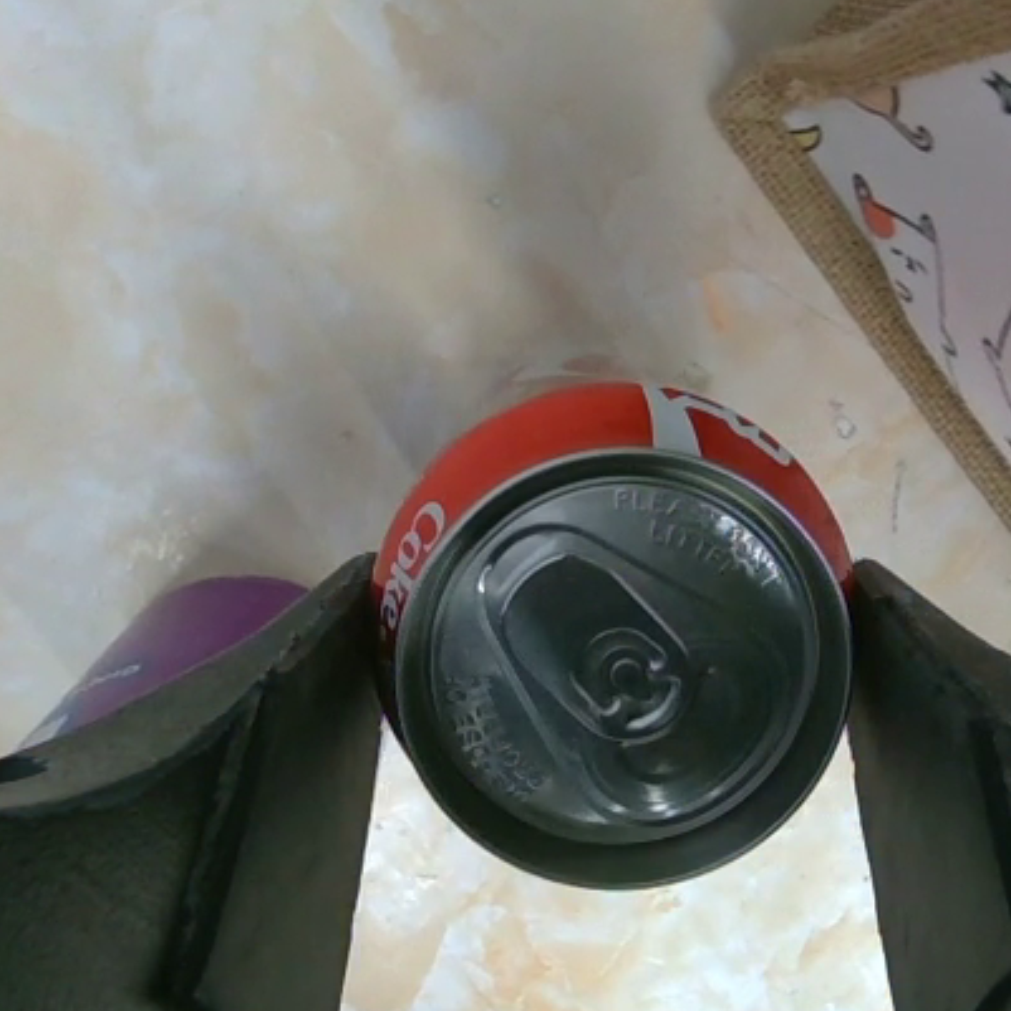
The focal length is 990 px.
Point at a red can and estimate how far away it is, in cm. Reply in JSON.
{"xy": [611, 573], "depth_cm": 11.7}
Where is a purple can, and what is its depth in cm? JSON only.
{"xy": [190, 623], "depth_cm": 20.3}
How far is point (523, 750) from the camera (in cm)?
12.0
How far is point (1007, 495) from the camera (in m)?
0.249
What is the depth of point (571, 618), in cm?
11.8
